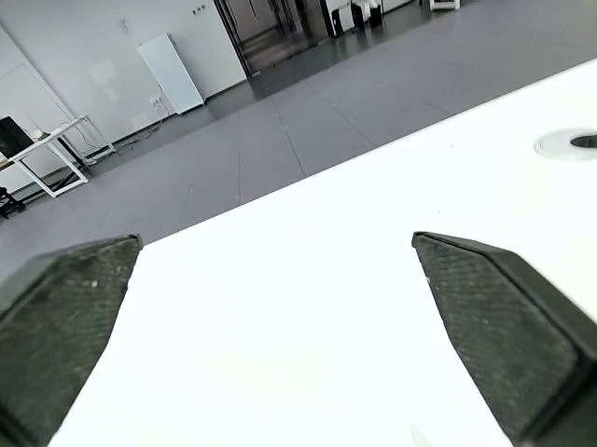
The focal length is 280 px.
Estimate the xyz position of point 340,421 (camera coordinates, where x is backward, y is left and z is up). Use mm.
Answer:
(-183, -30, -122)

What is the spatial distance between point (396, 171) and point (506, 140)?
0.12 m

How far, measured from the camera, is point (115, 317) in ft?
0.27

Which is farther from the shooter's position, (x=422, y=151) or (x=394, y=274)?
(x=422, y=151)

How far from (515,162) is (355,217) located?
0.575 feet

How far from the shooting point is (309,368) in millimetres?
220

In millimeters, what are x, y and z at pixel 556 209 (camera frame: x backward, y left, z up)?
(-240, -222, 21)

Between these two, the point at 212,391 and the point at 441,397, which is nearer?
the point at 441,397

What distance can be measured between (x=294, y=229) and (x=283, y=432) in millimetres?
227

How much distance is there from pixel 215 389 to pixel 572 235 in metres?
0.31

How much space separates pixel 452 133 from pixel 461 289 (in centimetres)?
39.6

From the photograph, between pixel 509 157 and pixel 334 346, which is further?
pixel 509 157

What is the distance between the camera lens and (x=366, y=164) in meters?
0.42

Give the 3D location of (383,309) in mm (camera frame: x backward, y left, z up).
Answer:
(-232, -73, -63)

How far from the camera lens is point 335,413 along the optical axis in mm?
188

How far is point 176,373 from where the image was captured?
10.49 inches

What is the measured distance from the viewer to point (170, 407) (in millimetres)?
241

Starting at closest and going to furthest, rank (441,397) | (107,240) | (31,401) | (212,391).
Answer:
(31,401) → (107,240) → (441,397) → (212,391)

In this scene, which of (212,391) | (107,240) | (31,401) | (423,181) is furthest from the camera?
(423,181)

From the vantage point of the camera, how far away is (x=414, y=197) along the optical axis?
0.32 meters

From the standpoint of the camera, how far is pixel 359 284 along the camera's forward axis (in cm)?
26.2

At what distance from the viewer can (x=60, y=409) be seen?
62 millimetres

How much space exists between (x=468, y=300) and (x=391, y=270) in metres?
0.20
